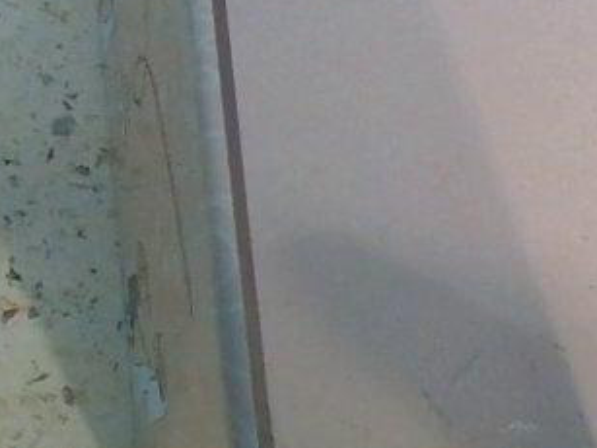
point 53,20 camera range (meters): 0.170
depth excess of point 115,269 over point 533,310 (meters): 0.068
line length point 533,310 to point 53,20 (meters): 0.123
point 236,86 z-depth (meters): 0.088
